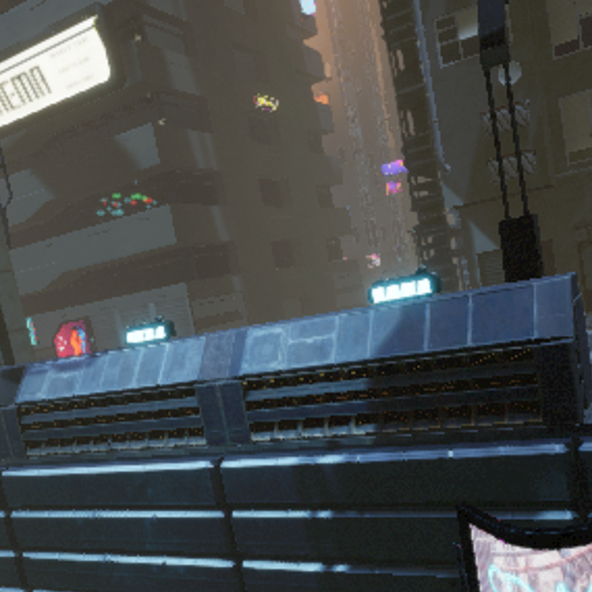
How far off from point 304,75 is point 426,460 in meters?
32.9

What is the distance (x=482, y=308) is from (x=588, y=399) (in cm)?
215

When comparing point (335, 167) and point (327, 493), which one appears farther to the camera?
point (335, 167)

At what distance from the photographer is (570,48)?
20015mm

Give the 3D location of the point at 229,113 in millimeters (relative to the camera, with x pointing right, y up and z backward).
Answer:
(-2914, 7871, -30758)

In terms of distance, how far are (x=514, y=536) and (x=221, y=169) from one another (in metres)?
23.8

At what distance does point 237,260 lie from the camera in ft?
96.5

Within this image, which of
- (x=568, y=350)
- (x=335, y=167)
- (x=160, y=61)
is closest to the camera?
(x=568, y=350)

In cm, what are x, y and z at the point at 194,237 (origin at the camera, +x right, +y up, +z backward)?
(-401, 214, -2690)

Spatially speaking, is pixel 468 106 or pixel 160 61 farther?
pixel 160 61

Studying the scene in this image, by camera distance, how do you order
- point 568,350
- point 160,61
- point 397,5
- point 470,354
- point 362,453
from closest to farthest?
point 568,350 < point 470,354 < point 362,453 < point 397,5 < point 160,61

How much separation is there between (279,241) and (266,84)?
766 centimetres

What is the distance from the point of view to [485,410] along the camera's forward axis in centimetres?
985

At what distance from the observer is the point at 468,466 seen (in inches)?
369

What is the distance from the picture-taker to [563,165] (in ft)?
66.2

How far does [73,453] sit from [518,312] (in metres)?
9.65

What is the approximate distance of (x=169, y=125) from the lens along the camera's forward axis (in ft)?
87.8

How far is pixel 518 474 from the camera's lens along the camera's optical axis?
9.05m

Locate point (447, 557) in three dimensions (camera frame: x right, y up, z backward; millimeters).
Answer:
(2312, -4004, -9652)

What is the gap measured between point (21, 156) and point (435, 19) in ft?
64.4

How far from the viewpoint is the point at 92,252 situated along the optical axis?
28.0 metres

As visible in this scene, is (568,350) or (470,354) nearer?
(568,350)

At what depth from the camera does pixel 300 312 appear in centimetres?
3471
